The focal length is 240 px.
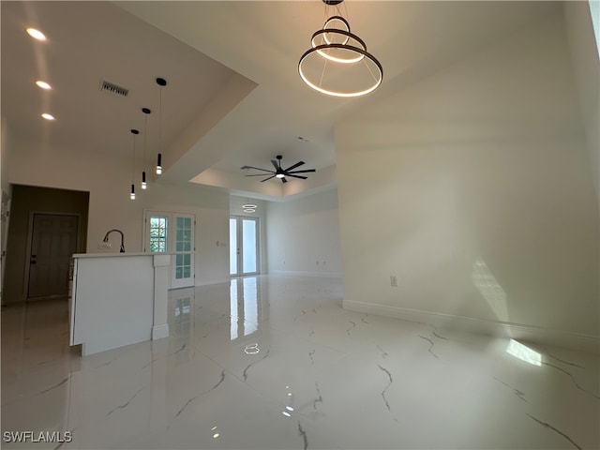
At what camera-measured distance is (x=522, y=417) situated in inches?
50.3

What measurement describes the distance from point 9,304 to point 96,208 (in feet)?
8.13

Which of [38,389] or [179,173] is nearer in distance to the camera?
[38,389]

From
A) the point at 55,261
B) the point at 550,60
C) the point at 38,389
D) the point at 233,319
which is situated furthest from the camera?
the point at 55,261

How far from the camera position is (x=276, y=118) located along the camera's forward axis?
3.52 m

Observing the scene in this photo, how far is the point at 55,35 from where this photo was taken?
2434mm

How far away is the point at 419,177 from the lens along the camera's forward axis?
2926mm

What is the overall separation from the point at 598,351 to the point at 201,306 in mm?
4613

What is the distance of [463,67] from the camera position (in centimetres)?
263

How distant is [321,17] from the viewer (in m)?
2.08

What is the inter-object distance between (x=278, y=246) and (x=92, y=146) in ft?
20.0

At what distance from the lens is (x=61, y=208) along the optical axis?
6.03 m

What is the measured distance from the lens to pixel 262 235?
9.75 m

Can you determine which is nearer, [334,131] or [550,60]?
[550,60]

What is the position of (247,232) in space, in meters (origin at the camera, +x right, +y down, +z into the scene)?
(-2.05, 0.28, 9.45)

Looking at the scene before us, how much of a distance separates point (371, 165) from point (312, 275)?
5.37 m

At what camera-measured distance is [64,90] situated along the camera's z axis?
327 cm

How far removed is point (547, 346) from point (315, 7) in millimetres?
3519

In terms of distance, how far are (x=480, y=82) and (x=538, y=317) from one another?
2375 millimetres

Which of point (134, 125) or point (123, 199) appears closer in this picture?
point (134, 125)

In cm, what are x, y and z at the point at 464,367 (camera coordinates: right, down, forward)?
(123, 107, 179)

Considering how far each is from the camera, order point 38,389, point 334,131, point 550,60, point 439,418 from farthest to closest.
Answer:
1. point 334,131
2. point 550,60
3. point 38,389
4. point 439,418

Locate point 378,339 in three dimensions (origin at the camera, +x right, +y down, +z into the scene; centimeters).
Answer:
(77, 113, 237)
